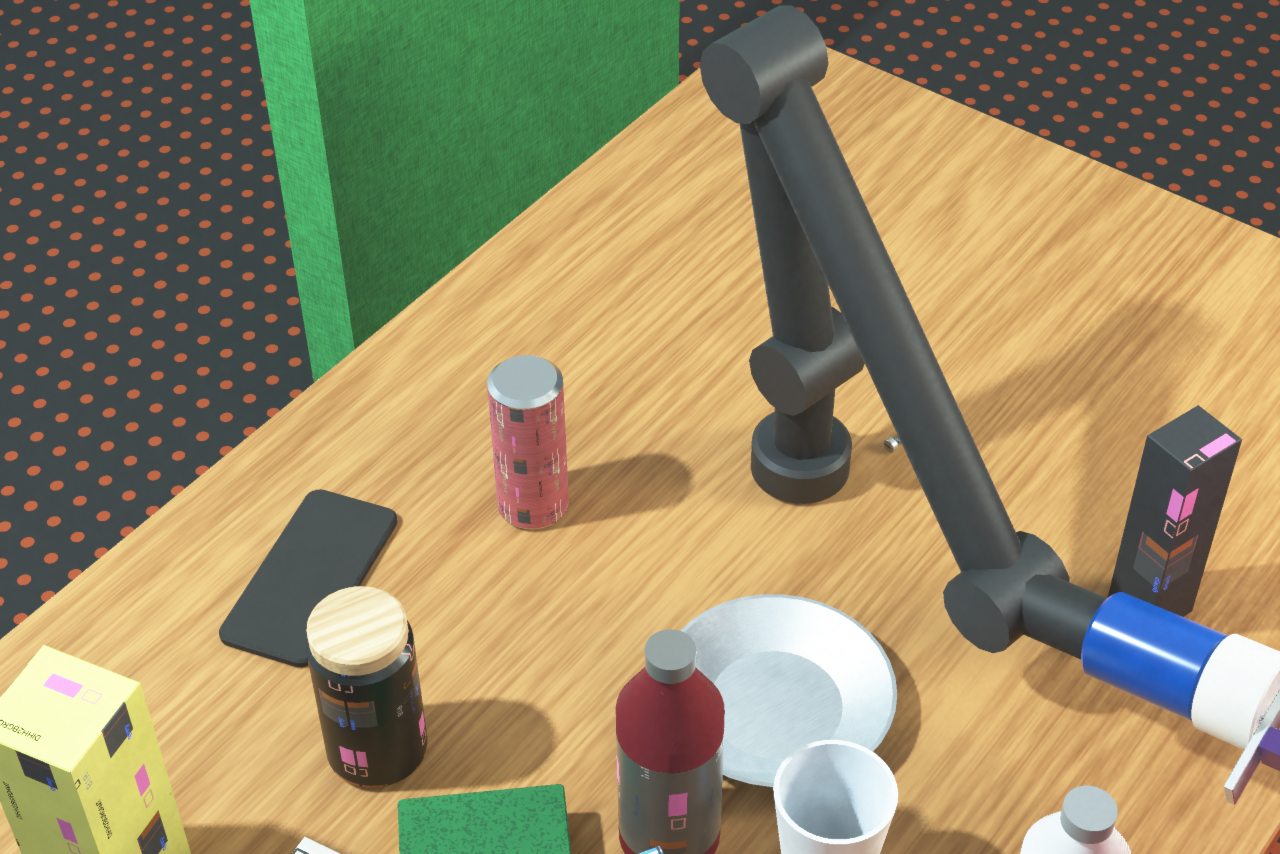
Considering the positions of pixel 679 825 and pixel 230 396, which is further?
pixel 230 396

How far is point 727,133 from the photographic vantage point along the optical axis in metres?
1.85

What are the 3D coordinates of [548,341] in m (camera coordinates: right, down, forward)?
(-0.073, -0.069, 1.665)

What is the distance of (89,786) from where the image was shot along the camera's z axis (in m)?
1.17

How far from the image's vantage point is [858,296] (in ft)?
4.38

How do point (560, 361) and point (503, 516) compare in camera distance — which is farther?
point (560, 361)

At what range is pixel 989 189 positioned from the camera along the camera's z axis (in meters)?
1.79

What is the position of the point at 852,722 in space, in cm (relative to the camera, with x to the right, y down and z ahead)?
(14.3, 19.8, 139.3)

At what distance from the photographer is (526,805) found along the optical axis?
1.32 m

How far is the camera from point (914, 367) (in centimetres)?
133.7

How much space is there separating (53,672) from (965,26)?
2.63 metres

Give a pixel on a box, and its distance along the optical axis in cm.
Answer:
(1175, 511), 135.3 cm

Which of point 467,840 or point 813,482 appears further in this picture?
point 813,482

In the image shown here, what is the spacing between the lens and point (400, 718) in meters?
1.32

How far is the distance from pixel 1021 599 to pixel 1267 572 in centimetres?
25.7

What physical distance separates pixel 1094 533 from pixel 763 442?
25.1 cm

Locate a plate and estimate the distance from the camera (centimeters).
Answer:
(791, 679), 142.4 centimeters

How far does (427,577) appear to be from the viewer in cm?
149.4

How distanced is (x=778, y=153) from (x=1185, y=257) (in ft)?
1.76
